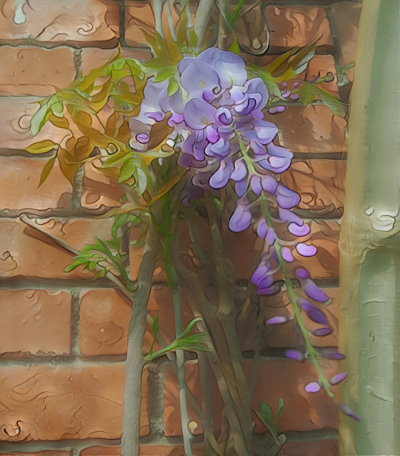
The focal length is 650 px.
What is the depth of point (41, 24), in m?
0.61
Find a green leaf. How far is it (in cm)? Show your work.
Position in the image: (40, 118)
Opposite edges: (32, 134), (48, 101)
Size in the image = √((48 − 32)² + (134 − 101)²) = 37 px
Actual size ≈ 3.0 cm
Depth = focal length × actual size ÷ size in the image = 650 × 3.0 ÷ 37 = 52.7 cm
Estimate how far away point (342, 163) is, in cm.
61.8
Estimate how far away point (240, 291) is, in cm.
58.4
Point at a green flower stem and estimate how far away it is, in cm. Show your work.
Position in the image: (295, 304)
Opposite edges: (260, 197), (330, 397)
Size in the image = √((330 − 260)² + (397 − 197)²) = 212 px
Actual size ≈ 17.1 cm
Depth = focal length × actual size ÷ size in the image = 650 × 17.1 ÷ 212 = 52.4 cm
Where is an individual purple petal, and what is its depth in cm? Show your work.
Position in the image: (200, 79)
Opposite edges: (181, 74), (219, 84)
Size in the image = √((219 − 181)² + (84 − 74)²) = 39 px
Actual size ≈ 3.0 cm
Depth = focal length × actual size ÷ size in the image = 650 × 3.0 ÷ 39 = 50.0 cm
